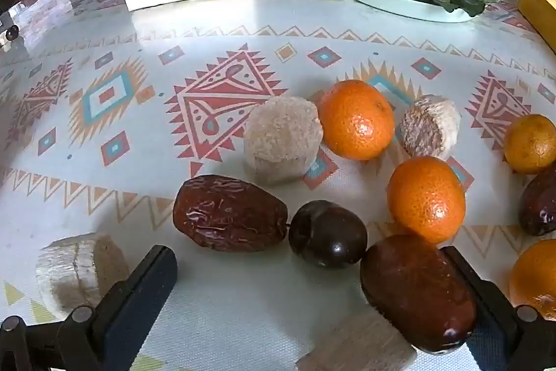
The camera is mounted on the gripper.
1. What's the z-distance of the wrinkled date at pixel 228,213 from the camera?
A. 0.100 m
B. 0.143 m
A
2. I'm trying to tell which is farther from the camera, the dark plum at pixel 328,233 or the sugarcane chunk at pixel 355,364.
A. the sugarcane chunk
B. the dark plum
B
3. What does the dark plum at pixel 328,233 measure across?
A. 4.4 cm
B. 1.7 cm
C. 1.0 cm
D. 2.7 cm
D
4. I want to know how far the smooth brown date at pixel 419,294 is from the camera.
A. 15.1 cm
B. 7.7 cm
B
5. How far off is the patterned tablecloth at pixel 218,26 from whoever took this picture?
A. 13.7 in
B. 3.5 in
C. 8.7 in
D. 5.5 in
C
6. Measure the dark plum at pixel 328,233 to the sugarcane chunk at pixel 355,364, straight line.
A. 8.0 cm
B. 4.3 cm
B
